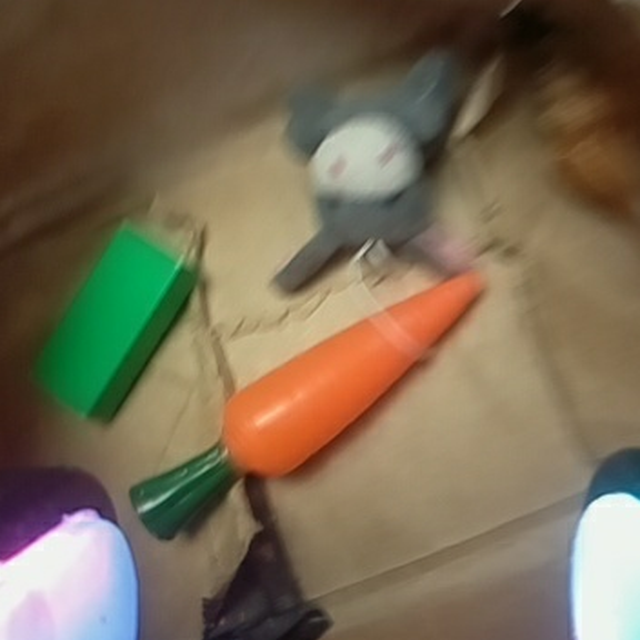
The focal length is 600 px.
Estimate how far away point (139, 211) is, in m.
0.236
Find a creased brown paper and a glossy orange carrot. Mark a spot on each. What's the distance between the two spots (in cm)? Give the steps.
Creased brown paper: at (546, 380), depth ≈ 20.5 cm
Glossy orange carrot: at (337, 377), depth ≈ 19.3 cm
Offset in the image plane ≈ 7.2 cm
Depth offset = 20.5 − 19.3 = 1.2 cm
Distance = √(offset in the image plane² + depth offset²) = √(7.2² + 1.2²) = 7.3 cm
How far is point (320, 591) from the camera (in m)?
0.196
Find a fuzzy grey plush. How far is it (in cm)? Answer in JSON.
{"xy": [368, 160], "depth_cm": 19.0}
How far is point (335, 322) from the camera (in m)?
0.220
